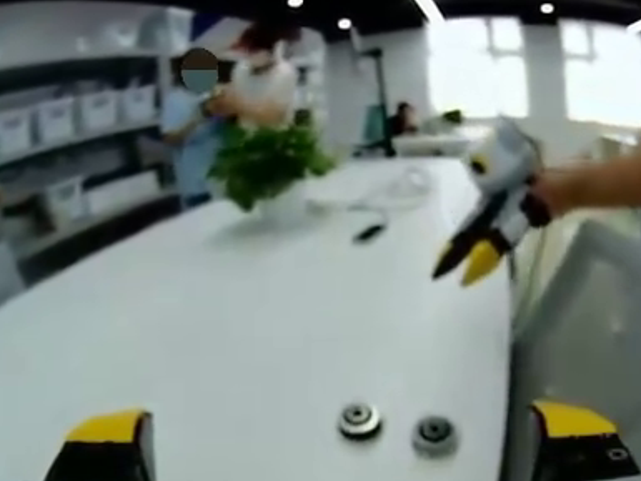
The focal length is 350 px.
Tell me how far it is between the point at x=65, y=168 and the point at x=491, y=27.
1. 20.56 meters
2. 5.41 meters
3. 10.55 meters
2
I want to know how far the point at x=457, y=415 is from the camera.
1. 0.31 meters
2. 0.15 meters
1
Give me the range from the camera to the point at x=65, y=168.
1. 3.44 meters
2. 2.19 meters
2
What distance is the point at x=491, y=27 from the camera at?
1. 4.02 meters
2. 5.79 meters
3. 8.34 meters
1
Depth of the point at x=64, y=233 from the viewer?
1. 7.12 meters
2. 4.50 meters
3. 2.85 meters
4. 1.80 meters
4
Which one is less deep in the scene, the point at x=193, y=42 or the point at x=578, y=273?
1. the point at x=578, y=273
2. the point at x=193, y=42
1
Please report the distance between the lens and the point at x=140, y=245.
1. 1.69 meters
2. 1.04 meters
2
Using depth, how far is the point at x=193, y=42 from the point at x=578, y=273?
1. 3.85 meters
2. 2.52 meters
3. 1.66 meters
1
